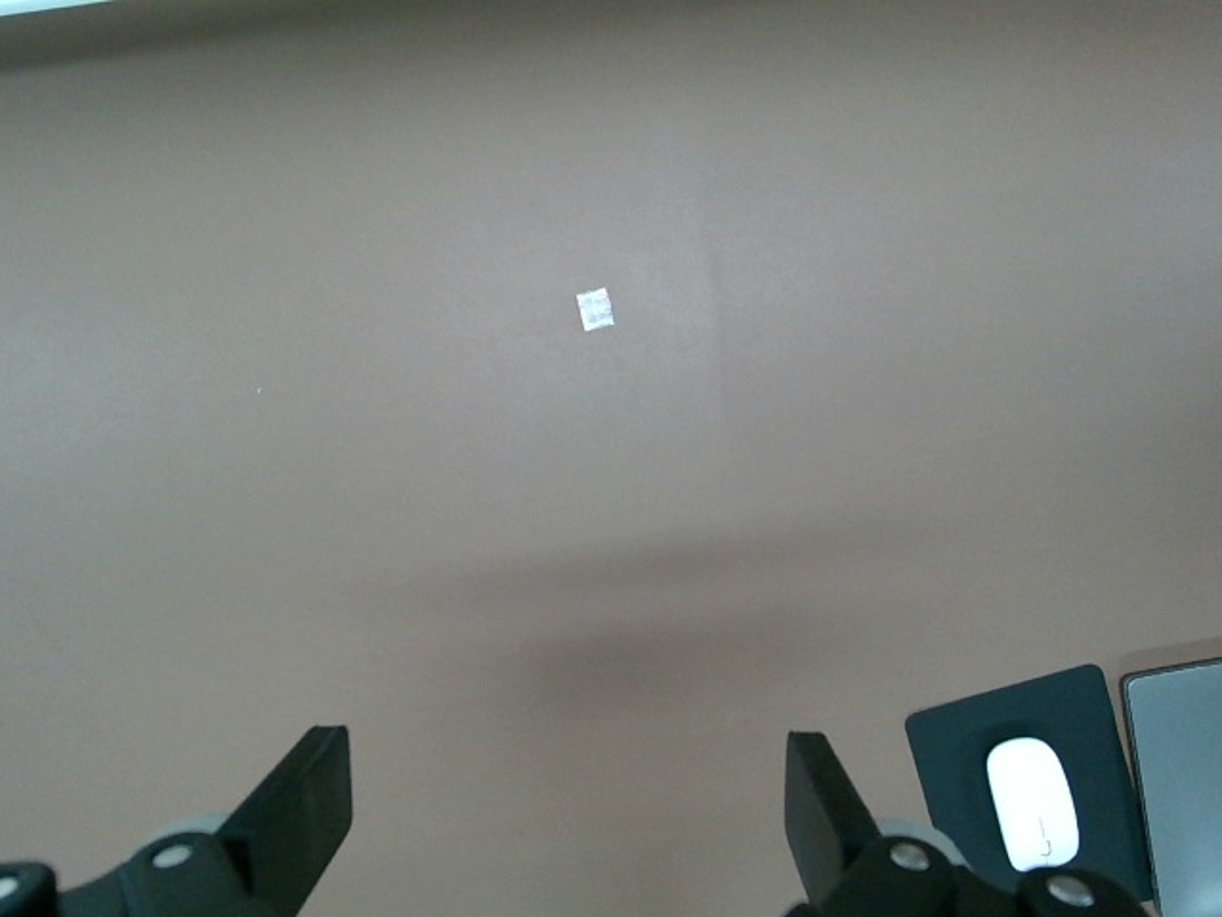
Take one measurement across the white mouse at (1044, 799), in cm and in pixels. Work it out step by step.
Real size: about 5.8 cm
Endpoints: (998, 812), (1070, 793)
Apparent size = sqrt((1070 - 998)^2 + (812 - 793)^2) = 74 px
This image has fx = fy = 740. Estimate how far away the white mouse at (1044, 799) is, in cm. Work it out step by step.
Depth = focal length * real size / apparent size = 740 * 5.8 / 74 = 58.0 cm
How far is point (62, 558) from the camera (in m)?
0.613
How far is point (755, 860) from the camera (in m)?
0.614
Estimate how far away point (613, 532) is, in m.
0.594
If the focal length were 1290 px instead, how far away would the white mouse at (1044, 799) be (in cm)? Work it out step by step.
Depth = focal length * real size / apparent size = 1290 * 5.8 / 74 = 101.1 cm
